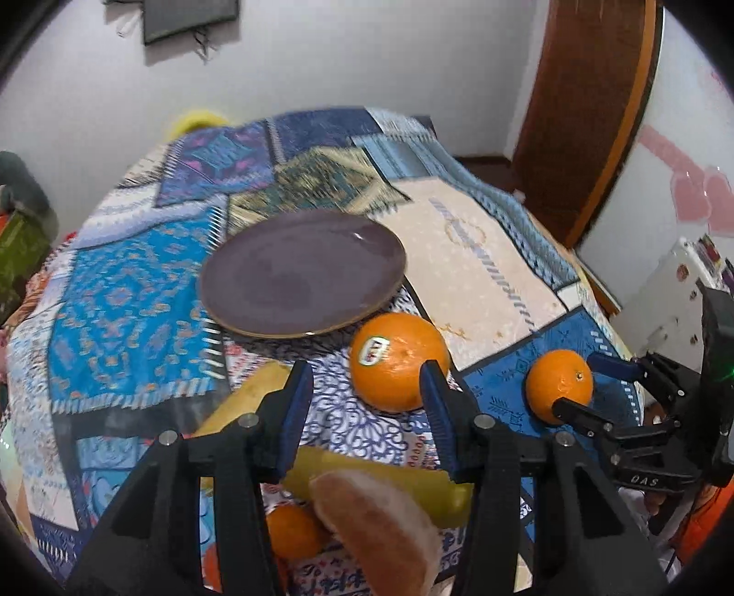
**Question:** Give me the depth of point column 453, row 91.
**Answer:** 50.9in.

**Question:** Find the depth of point column 393, row 179.
**Answer:** 16.3in.

**Question:** I want to know how far point column 283, row 372 is from the camera.
**Answer:** 6.7in.

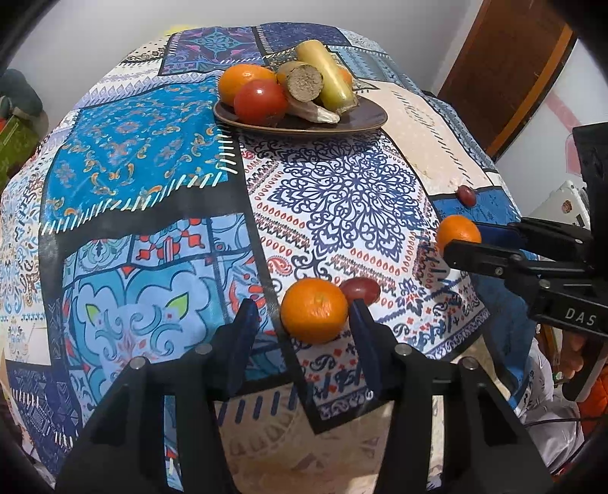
**Question:** Give me the depth of point column 305, row 89.
**Answer:** 6.6in.

**Question:** Find the depth of point column 289, row 236.
**Answer:** 6.4in.

**Question:** I want to know how far point column 476, row 229 is from the camera.
**Answer:** 4.8in.

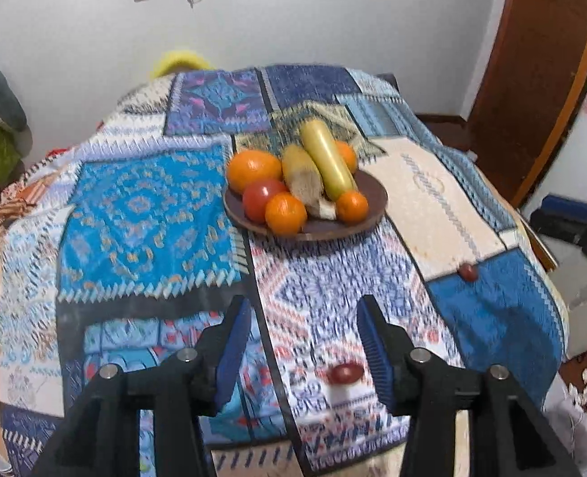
**Question:** Give me the depth of point column 213, row 431.
**Answer:** 6.3in.

**Question:** Find the depth of point column 453, row 242.
**Answer:** 12.0in.

**Question:** I want to know how far point column 459, row 42 is from the camera.
**Answer:** 50.9in.

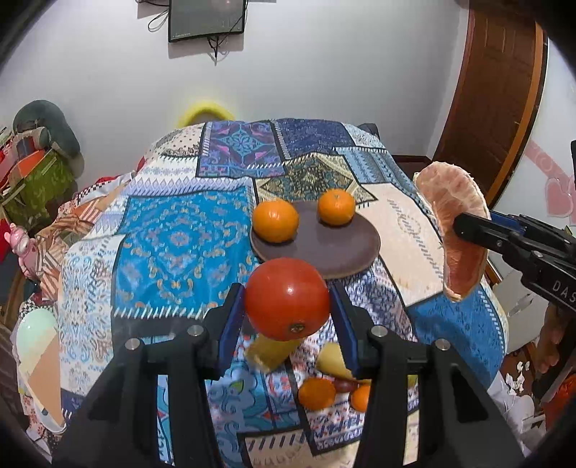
**Question:** Give me the depth of point column 205, row 264.
**Answer:** 11.1in.

**Question:** Find the depth of point column 308, row 298.
**Answer:** 4.1in.

**Question:** I want to know how far point column 172, row 331 is from the camera.
**Answer:** 8.4in.

